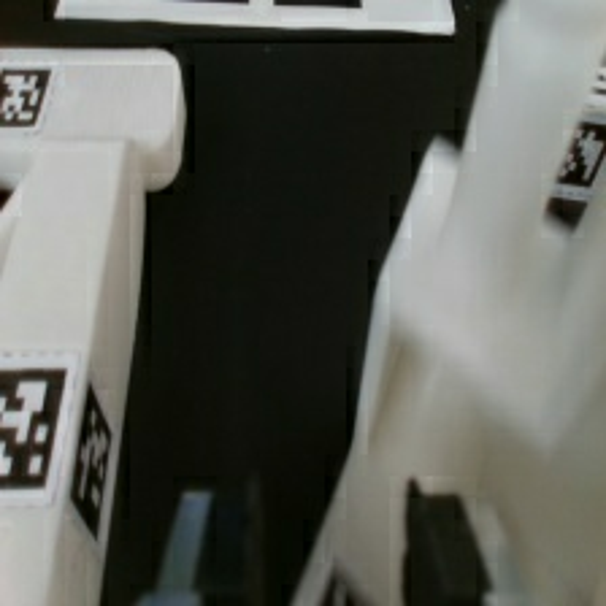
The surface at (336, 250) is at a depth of 17.7 cm.
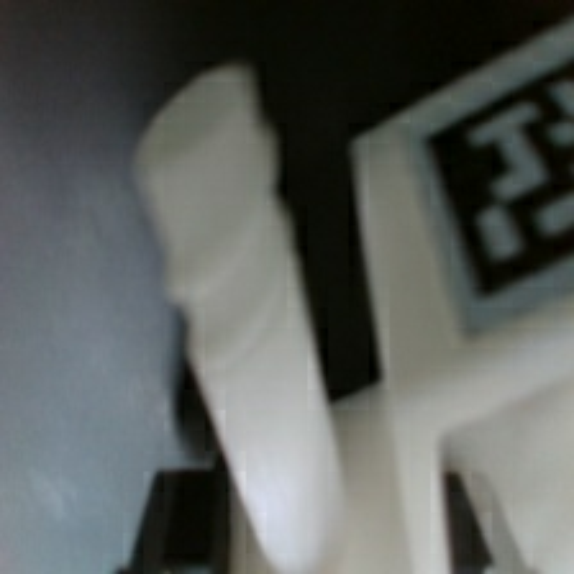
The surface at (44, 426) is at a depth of 8.2 cm.
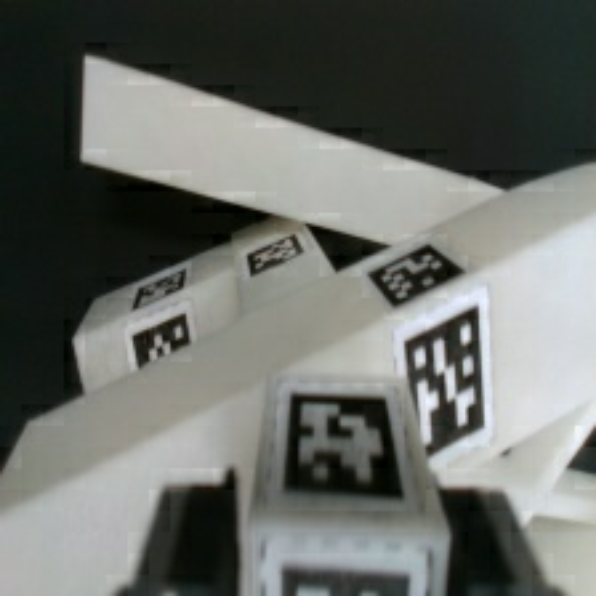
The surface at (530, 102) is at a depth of 20.6 cm.
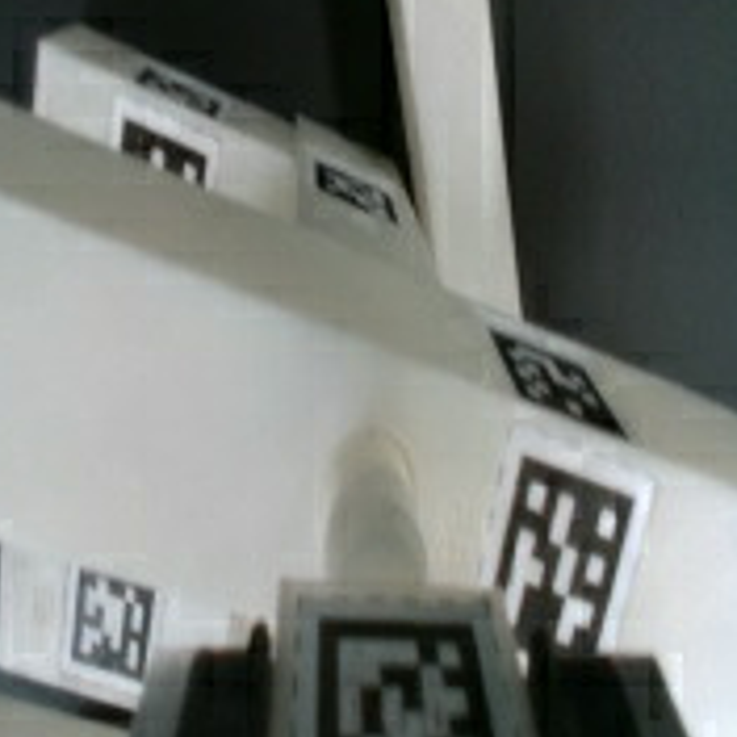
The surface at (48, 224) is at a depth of 8.9 cm.
